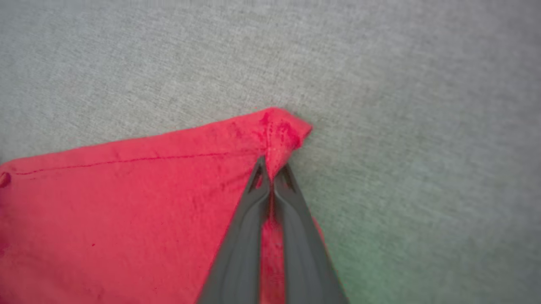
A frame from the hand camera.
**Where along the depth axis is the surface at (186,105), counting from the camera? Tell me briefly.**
11.0cm from the camera.

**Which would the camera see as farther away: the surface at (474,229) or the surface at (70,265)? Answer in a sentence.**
The surface at (70,265), it's more distant.

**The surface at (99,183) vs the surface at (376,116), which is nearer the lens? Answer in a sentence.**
I'd say the surface at (376,116).

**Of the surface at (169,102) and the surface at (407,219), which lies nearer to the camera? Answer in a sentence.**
The surface at (407,219) is nearer.

